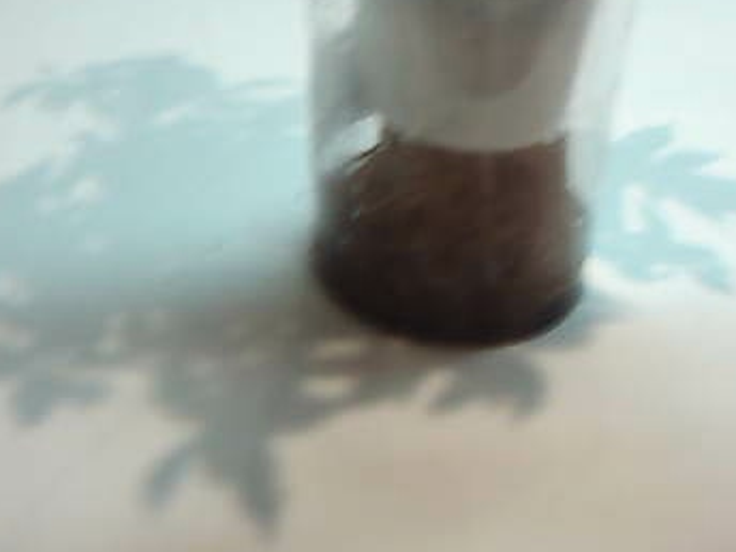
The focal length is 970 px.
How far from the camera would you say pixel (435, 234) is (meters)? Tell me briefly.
0.30 m, roughly.
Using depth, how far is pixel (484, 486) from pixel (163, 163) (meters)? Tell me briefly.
Best guess: 0.20 m.
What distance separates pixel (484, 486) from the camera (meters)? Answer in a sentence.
It's 0.27 m away.
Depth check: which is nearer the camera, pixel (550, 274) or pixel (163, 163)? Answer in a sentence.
Pixel (550, 274) is the nearer one.
